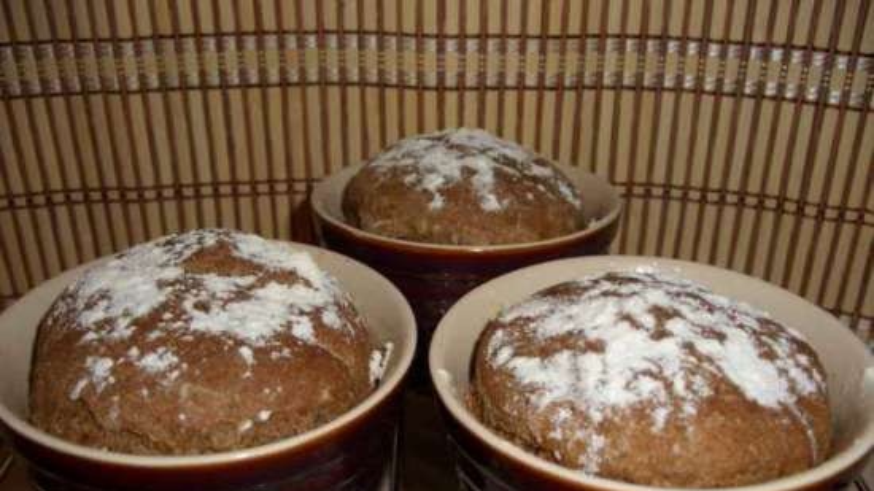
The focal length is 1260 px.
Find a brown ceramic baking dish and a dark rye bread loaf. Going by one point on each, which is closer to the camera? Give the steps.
Brown ceramic baking dish: pixel (458, 262), depth ≈ 42.8 cm
Dark rye bread loaf: pixel (652, 385), depth ≈ 35.2 cm
Compare the depths: 35.2 < 42.8
Closer to the camera: dark rye bread loaf
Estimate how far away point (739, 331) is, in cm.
37.6
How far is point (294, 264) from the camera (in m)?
0.410
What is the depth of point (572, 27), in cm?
50.3
